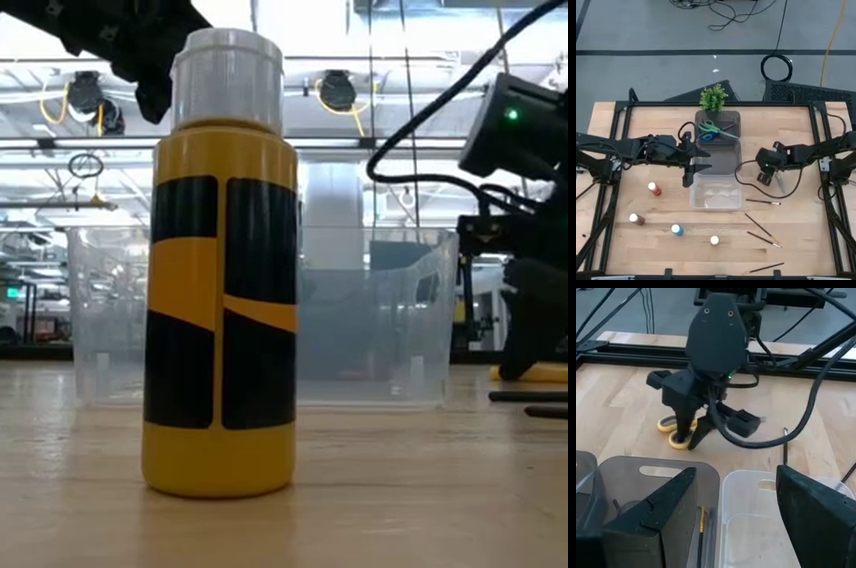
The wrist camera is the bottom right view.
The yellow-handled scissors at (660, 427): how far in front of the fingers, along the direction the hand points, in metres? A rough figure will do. About 0.32 m
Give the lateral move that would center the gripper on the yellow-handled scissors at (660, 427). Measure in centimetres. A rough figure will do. Left by 10 cm
